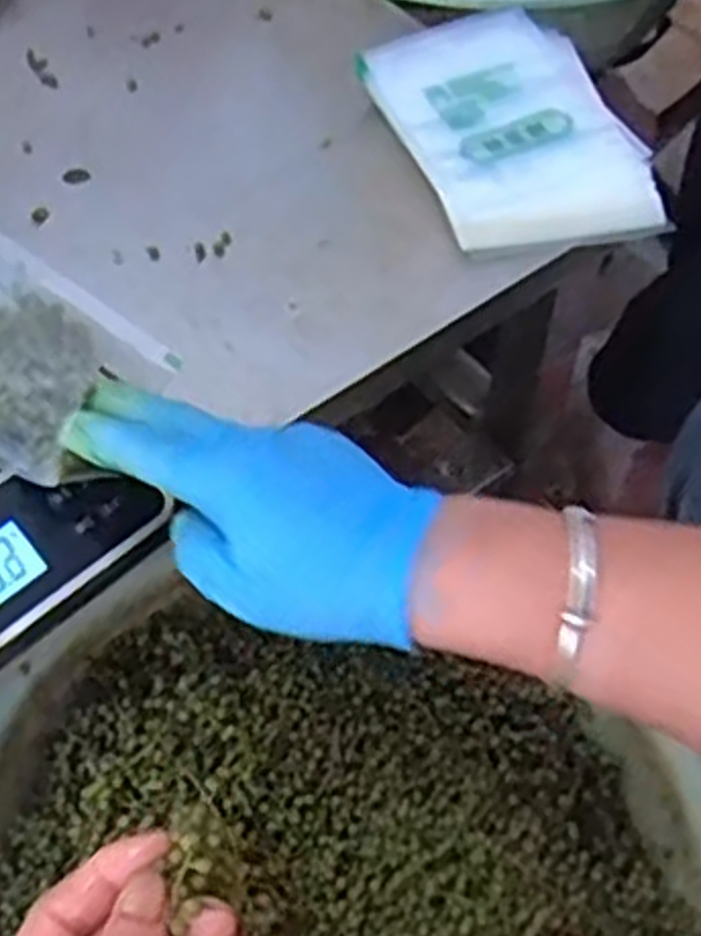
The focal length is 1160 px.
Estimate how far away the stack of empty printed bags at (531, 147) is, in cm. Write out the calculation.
Opposite edges: (361, 57), (667, 225)
Real size ≈ 19.3 cm
Size in the image = √((667 − 361)² + (225 − 57)²) = 349 px
Distance = focal length × real size ÷ size in the image = 1160 × 19.3 ÷ 349 = 64.1 cm
